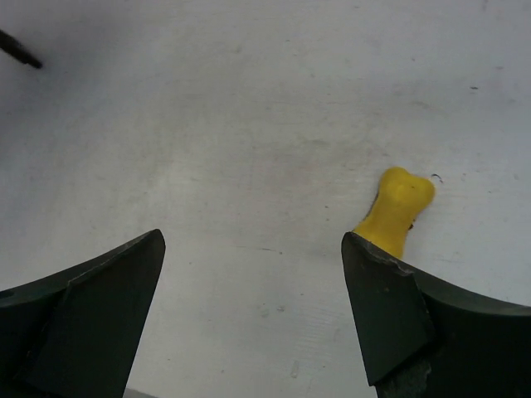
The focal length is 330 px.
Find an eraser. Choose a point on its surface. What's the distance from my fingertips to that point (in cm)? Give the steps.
Where the fingertips would meet: pixel (251, 240), depth: about 14.9 cm
Eraser: pixel (398, 207), depth: about 24.0 cm
Ahead = object depth - fingertip depth = 24.0 - 14.9 = 9.1 cm
Right of the fingertips: about 10.5 cm
Down from the fingertips: about -1.4 cm
Total distance = sqrt(ahead^2 + right^2 + down^2) = sqrt(9.1^2 + 10.5^2 + (-1.4)^2) = 14.0 cm
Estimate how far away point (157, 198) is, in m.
0.327
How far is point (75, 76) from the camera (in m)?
0.373
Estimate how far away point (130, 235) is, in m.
0.333
